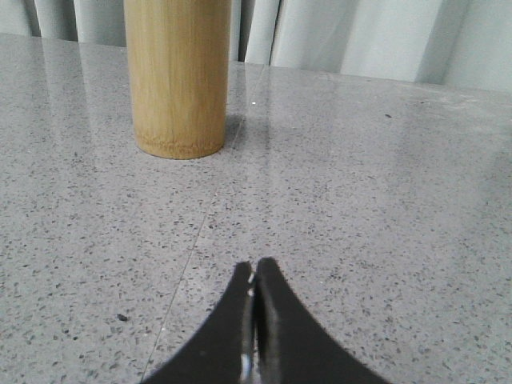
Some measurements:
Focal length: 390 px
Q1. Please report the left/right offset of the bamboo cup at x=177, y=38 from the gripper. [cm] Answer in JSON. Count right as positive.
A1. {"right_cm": -5.8}

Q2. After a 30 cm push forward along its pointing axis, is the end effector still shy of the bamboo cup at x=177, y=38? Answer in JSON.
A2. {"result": false}

